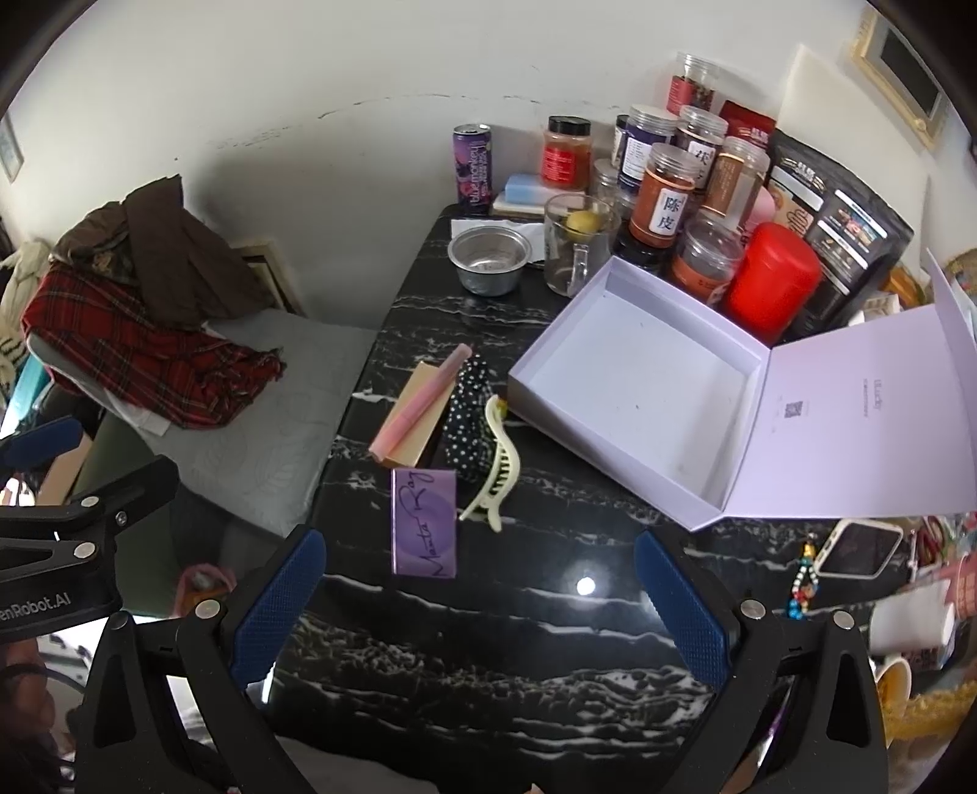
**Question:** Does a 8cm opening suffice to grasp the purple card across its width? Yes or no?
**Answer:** yes

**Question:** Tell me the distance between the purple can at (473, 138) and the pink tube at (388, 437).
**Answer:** 42.8cm

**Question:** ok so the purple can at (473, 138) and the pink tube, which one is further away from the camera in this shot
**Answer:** the purple can

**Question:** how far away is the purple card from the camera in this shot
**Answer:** 28.8cm

